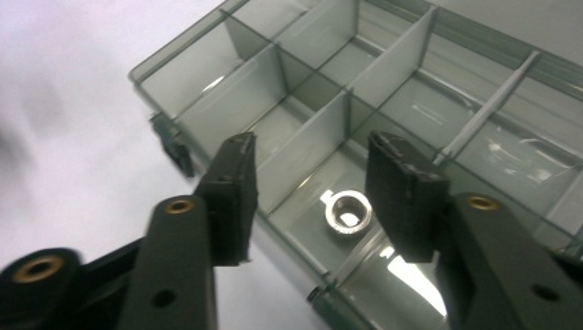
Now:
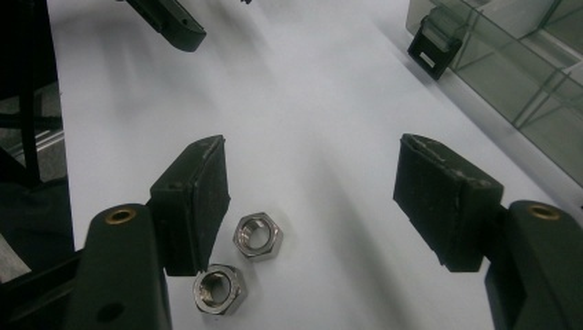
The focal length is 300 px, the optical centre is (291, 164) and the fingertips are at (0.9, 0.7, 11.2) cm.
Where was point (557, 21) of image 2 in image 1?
[298, 87]
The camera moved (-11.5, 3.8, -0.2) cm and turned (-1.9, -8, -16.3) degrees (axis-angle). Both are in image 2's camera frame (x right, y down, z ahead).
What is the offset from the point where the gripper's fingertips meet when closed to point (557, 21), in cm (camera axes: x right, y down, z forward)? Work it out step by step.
Same point in image 1: (298, 87)
Lens distortion: small
Without the rotation = (298, 87) rotated by (1.9, 8, 16.3) degrees = (364, 86)
Disparity in x = 364 - 557 = -193 px
Pixels from centre = 364 - 291 = 73 px
Depth = (focal length * move right - pixels from centre * move ahead) / disparity = (300 * (-11.5) - 73 * (-0.2)) / (-193) = (-3450 - (-14.6)) / (-193) = -3435.4 / (-193) = 17.8 cm
Right of the camera ~ 15.9 cm
Down from the camera ~ -8.6 cm
Offset = (right, down, depth) - fingertips = (15.9, -8.6, 17.8) - (0.9, 0.7, 11.2) = (15.0, -9.3, 6.6) cm
Between the fingers? no
